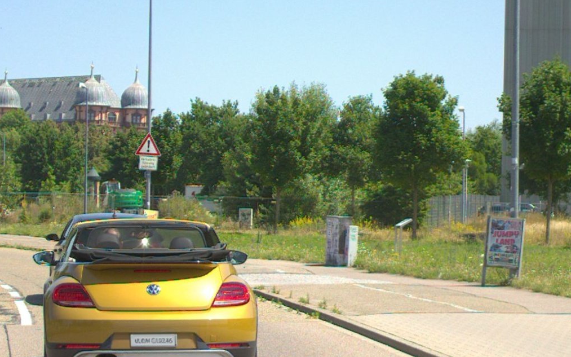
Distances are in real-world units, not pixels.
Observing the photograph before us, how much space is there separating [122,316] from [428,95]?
6467 centimetres

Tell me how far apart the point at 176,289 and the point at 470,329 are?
8.15m

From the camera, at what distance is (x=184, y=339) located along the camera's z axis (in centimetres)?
1504

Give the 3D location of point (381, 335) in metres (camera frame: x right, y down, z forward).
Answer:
(1.14, 1.85, 22.90)

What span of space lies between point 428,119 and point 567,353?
198 feet

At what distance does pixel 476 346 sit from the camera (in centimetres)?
2019

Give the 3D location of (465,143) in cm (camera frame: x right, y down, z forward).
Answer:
(736, -143, 7903)

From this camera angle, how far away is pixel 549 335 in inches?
850

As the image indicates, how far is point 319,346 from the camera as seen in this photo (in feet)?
69.0

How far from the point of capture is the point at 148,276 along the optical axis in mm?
15404

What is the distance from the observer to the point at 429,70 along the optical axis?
263 feet

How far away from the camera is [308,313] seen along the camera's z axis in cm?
2748

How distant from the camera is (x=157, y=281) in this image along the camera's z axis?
15.3 metres

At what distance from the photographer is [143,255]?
16.3m

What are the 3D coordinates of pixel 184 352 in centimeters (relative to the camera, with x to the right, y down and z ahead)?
(-78, 134, 1493)

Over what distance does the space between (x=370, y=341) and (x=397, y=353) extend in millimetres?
1697
